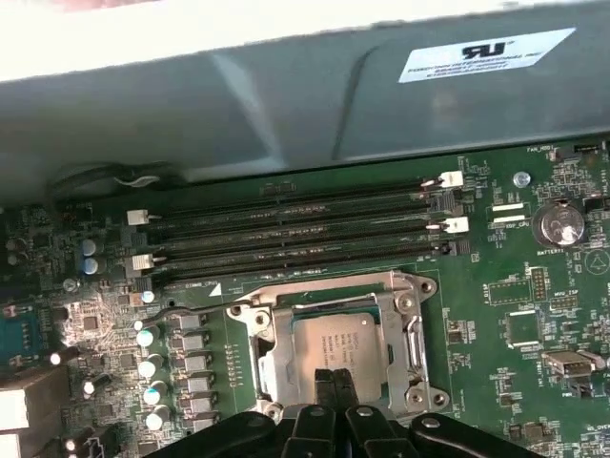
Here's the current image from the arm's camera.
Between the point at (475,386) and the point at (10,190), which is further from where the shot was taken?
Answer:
The point at (475,386)
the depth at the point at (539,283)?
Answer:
18.4 cm
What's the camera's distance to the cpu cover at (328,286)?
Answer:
18.4 cm
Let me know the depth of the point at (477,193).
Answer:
18.4 cm
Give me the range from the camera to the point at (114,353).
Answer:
18.9 cm
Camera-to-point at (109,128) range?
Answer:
10.2 cm
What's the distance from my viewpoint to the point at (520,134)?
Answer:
16.8 cm
